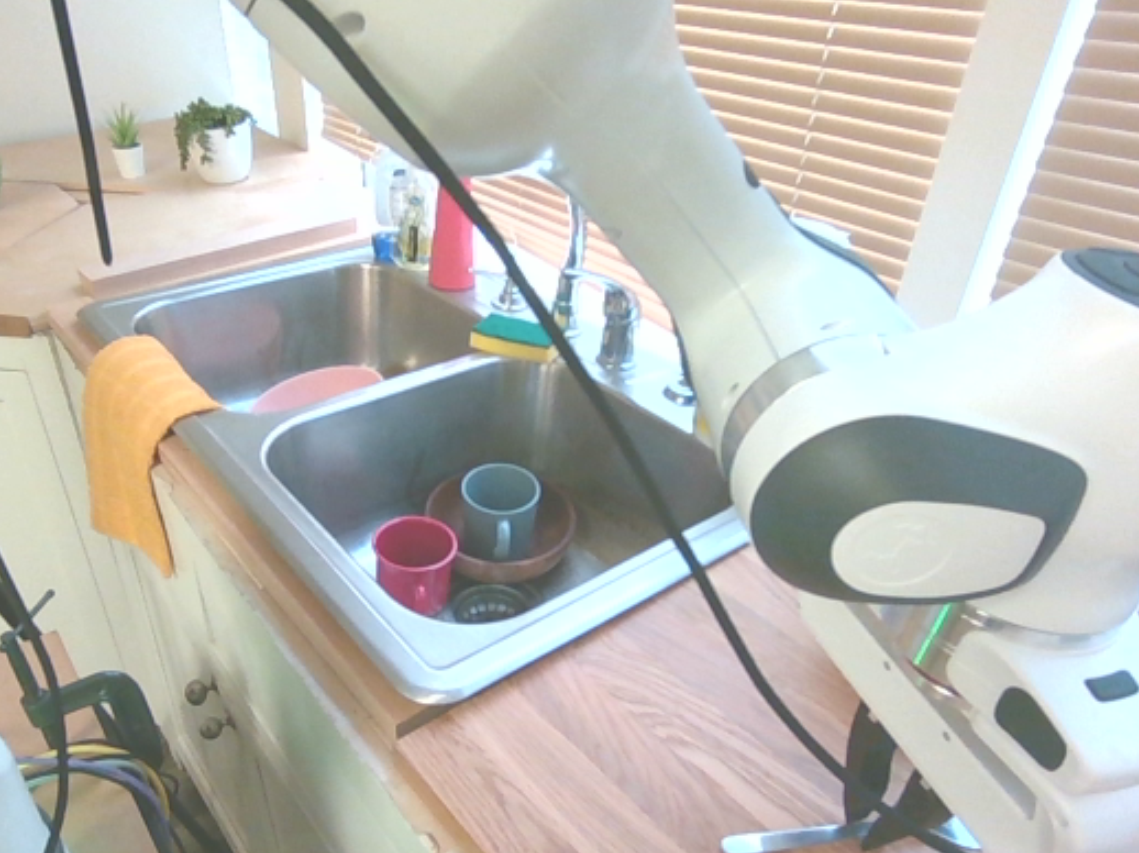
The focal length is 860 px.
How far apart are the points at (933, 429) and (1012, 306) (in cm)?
5.6
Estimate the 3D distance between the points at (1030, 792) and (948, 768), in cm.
4.2
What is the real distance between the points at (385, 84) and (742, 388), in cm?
19.0
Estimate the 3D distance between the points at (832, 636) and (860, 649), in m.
0.023
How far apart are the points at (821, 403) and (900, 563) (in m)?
0.063
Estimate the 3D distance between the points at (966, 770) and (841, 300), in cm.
22.6
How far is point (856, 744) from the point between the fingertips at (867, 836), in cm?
6.6
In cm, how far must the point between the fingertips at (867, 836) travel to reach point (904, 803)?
6.6
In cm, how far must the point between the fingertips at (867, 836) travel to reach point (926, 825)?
6.7
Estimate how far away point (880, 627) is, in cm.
44.1
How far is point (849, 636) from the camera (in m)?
0.463
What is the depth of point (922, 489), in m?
0.279
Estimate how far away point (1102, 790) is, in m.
0.320
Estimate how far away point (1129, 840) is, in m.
0.335
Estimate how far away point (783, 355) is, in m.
0.329
